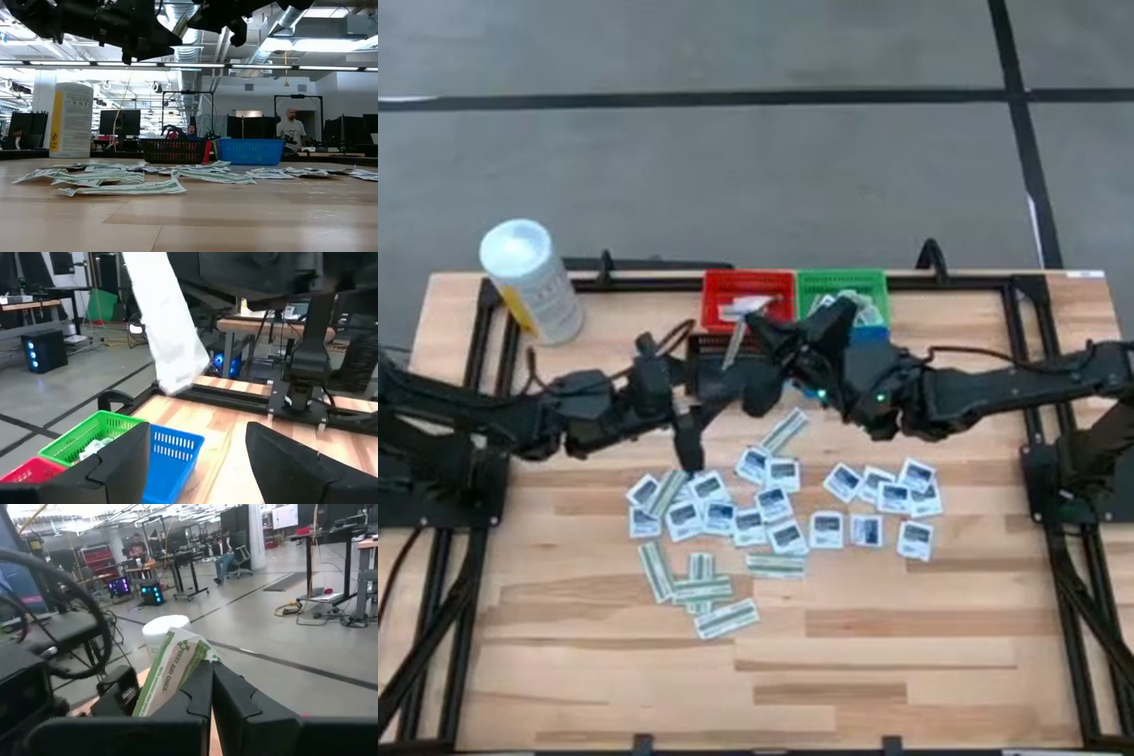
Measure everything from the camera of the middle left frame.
> Distance the end effector must still advance to draw level with the pale strip at 169,329, in m?
0.016
> Tell me the horizontal and vertical moves to align the end effector with the pale strip at 169,329. Give it in m.
0.014 left, 0.044 up
